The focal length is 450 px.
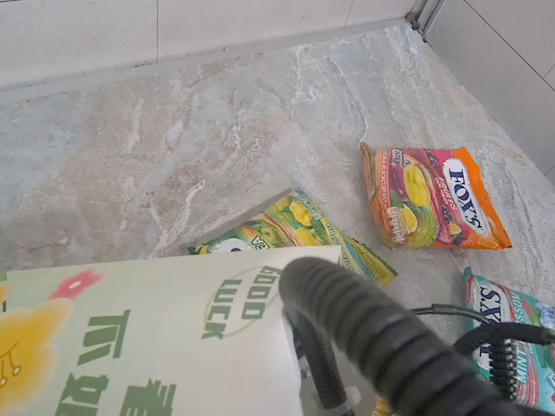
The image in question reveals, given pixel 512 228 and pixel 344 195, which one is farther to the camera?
pixel 512 228

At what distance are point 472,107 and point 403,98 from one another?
11.2 centimetres

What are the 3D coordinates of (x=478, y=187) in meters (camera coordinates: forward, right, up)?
(0.550, 0.240, 0.019)

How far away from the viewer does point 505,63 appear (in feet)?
2.354

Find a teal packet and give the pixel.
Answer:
(539,355)

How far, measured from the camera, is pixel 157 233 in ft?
1.386

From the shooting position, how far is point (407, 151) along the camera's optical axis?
0.528 m

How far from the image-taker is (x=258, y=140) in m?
0.527

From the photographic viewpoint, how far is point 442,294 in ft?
1.546

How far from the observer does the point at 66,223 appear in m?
0.404

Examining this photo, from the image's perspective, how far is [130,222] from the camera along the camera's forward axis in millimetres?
422

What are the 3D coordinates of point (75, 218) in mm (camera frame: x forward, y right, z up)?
(410, -188, -11)

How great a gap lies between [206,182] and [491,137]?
16.43 inches

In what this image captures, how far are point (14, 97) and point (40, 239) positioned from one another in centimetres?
16.8

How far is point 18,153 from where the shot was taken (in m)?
0.434

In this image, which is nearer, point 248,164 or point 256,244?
point 256,244

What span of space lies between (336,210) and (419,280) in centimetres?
11.3

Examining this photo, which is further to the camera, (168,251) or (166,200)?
(166,200)
